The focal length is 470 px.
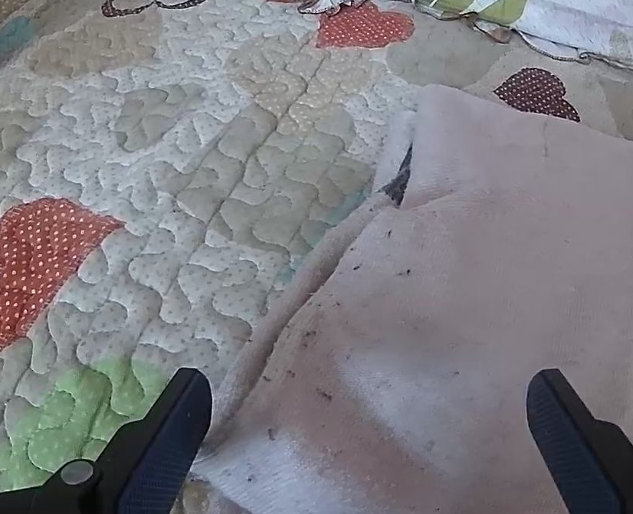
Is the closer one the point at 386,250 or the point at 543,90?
the point at 386,250

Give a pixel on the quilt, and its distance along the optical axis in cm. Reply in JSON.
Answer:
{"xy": [84, 161], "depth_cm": 25.2}

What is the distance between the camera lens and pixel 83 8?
368 millimetres

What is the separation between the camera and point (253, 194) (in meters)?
0.25

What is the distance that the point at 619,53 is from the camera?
0.35 meters

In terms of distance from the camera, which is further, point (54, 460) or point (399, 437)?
point (54, 460)

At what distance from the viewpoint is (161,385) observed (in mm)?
175

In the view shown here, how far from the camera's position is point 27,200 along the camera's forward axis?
0.23 metres

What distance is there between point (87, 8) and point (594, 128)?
18.12 inches

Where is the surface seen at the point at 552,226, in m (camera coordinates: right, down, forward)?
(0.102, -0.013, 0.185)

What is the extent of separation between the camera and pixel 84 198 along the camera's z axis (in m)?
0.23

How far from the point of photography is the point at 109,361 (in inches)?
7.01

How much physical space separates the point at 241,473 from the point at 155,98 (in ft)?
0.83

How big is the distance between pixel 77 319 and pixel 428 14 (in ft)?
1.23

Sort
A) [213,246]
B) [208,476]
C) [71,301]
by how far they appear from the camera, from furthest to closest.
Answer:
[213,246]
[71,301]
[208,476]

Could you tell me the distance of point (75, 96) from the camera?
0.28 meters

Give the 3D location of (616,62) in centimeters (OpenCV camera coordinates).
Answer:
(28.2, -18.7, 35.5)

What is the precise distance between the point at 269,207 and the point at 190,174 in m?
0.05
